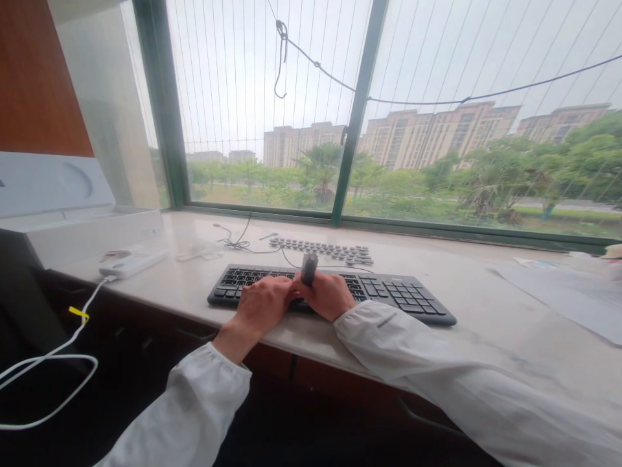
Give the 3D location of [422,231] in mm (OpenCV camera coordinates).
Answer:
(453, -14, 947)

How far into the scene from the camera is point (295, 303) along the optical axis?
372 mm

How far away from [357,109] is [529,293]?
2.773ft

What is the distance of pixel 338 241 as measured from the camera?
758 mm

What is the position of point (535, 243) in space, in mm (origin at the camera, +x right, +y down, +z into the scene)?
(808, 48, 914)

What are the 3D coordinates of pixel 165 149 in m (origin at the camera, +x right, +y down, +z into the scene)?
(-0.779, -0.601, 0.947)

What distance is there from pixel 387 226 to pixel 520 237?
45.4 centimetres

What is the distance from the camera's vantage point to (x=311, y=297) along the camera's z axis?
12.92 inches

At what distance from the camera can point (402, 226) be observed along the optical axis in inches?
37.61

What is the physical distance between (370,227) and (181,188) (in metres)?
1.08

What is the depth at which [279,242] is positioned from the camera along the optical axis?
697 millimetres

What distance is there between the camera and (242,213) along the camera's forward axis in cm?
95.4

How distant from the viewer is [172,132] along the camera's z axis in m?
0.91

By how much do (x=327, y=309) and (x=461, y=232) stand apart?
0.84 metres

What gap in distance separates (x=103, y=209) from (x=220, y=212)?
471 mm

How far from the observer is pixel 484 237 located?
3.030ft

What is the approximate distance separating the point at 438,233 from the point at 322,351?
2.816ft

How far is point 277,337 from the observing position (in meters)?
0.29
